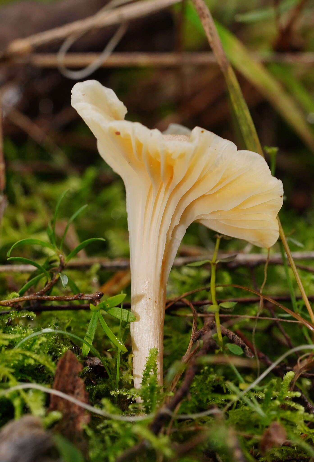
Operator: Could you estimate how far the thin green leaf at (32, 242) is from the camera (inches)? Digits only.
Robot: 4
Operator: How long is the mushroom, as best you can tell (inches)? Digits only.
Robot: 2
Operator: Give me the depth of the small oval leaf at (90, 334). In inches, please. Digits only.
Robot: 3
